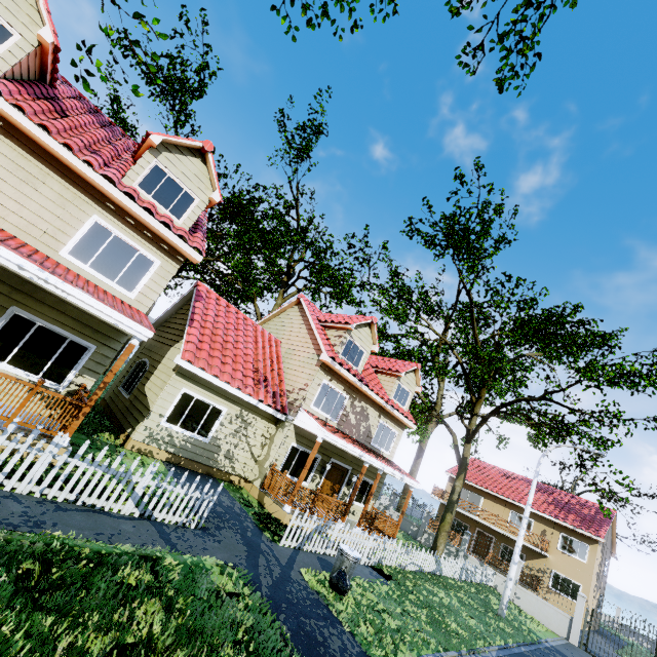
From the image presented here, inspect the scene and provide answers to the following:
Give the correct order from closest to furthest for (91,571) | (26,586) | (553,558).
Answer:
(26,586), (91,571), (553,558)

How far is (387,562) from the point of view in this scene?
1330 centimetres

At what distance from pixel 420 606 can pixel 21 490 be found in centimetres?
1145

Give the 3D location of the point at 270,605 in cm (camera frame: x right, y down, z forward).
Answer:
(-113, 539, 639)

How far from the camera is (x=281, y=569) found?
812cm

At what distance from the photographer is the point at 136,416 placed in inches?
452

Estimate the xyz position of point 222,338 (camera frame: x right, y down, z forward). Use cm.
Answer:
(-437, 40, 1351)

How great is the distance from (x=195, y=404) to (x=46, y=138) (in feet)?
28.4

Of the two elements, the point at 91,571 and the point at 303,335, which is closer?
the point at 91,571

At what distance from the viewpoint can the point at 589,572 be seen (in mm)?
26125

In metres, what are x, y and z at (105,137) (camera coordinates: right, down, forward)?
(-7.06, -6.06, 10.39)

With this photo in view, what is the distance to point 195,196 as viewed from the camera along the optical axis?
34.7 ft

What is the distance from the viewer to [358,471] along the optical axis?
1695cm

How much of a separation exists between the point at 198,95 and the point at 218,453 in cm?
2066

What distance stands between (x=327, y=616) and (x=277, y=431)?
7502 mm

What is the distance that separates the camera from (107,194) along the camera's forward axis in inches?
350

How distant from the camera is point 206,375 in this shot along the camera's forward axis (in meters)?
11.7

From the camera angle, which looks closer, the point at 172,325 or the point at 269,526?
the point at 269,526

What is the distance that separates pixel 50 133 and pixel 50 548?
8.77m

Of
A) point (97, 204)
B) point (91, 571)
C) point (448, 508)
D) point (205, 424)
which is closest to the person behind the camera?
point (91, 571)

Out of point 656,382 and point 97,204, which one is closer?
point 97,204

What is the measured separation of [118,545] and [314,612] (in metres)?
4.27

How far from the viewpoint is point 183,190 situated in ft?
34.0
